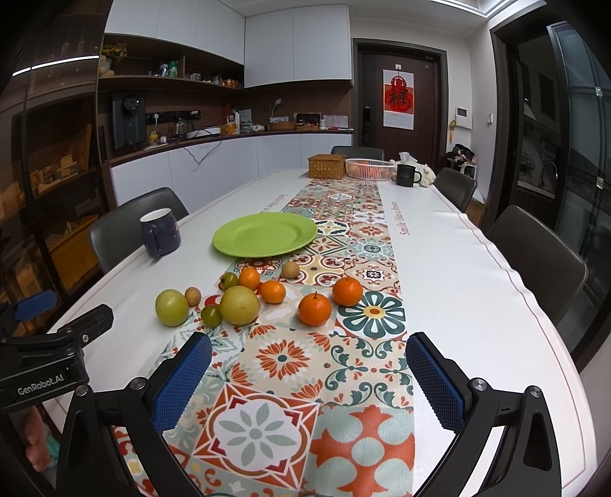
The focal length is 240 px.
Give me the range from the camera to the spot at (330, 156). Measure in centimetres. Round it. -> 113 centimetres
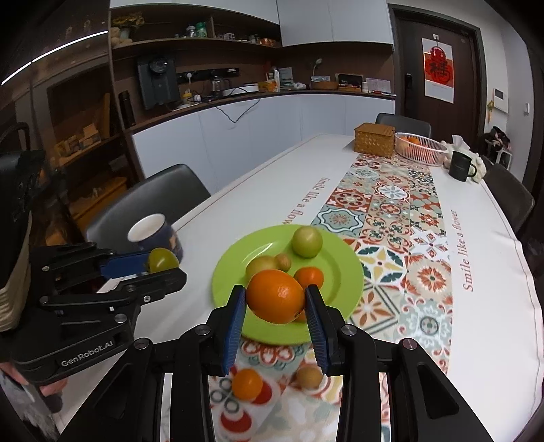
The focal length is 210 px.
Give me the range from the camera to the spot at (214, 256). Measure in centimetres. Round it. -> 37 centimetres
